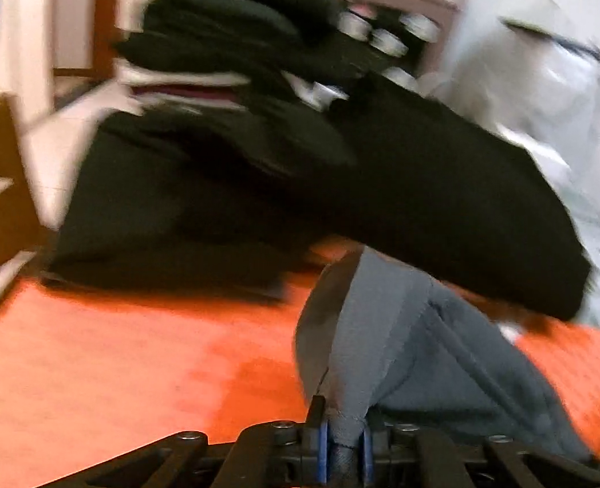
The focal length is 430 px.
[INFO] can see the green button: no
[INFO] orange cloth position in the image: (110, 385)
